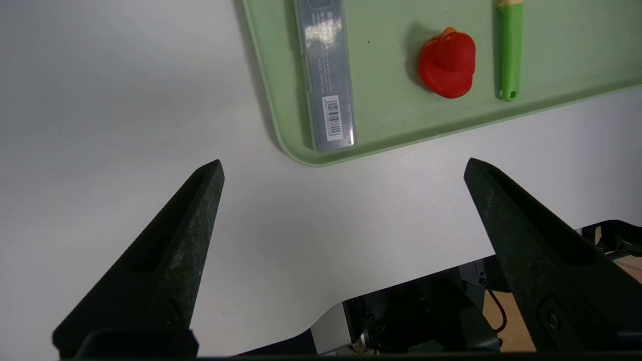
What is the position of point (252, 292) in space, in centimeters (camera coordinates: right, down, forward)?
(-6.0, 10.6, 29.9)

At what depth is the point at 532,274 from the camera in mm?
84

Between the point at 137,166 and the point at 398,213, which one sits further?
the point at 398,213

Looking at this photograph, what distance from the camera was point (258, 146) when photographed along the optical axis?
10.36 inches

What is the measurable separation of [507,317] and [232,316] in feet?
1.548

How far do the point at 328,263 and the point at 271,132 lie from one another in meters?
0.133

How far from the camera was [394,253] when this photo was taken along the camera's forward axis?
1.029ft

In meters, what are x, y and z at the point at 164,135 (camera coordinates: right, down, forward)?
(-0.119, -0.033, 0.249)

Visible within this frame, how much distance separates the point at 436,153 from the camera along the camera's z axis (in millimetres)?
292

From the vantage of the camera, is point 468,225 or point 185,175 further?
point 468,225

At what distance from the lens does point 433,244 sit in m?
0.318

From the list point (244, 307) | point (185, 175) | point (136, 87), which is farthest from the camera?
point (244, 307)

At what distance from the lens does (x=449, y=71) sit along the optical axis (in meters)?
0.249

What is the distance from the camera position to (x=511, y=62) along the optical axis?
0.267 metres

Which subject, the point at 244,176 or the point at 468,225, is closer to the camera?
the point at 244,176

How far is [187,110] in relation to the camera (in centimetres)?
24.7

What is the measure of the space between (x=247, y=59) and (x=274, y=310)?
22.6cm

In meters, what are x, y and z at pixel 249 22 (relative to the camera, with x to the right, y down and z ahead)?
(-0.049, -0.112, 0.231)

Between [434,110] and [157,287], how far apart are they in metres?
0.263

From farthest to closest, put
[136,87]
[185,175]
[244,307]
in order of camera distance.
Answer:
[244,307] > [185,175] > [136,87]

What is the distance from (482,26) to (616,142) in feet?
0.634

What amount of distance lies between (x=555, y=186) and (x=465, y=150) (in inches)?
4.49

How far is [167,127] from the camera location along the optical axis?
0.248m
